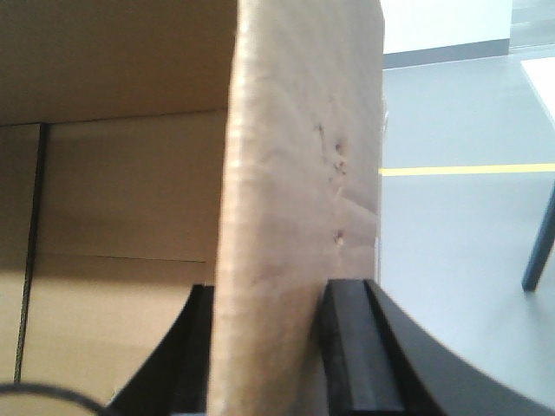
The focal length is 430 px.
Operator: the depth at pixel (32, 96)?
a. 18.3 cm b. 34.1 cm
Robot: b.
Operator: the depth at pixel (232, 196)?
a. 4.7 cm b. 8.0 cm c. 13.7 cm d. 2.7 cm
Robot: b.
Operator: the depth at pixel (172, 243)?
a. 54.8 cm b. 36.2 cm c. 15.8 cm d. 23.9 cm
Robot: b.
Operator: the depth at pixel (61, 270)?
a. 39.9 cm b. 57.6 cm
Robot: a.
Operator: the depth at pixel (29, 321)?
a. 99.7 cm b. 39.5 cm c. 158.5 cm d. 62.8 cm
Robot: b.
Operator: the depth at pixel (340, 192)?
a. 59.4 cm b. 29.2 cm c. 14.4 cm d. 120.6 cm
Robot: c.
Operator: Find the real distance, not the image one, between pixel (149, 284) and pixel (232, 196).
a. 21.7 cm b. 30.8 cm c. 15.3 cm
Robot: b.
